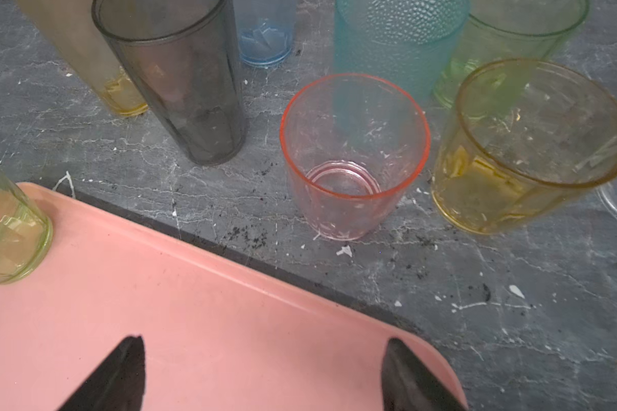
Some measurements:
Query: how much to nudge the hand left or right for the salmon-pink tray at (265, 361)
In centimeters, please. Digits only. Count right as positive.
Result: 0.4
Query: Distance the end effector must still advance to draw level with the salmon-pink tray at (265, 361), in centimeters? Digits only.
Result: 7.9
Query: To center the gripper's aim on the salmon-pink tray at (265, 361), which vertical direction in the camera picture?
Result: down
